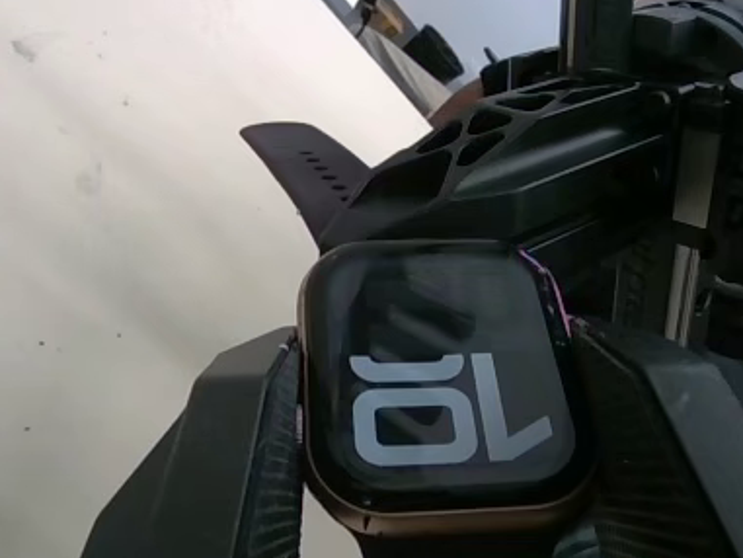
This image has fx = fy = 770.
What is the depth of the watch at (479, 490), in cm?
8.3
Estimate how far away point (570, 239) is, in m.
0.12
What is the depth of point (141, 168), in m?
0.28
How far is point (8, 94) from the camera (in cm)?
24.8
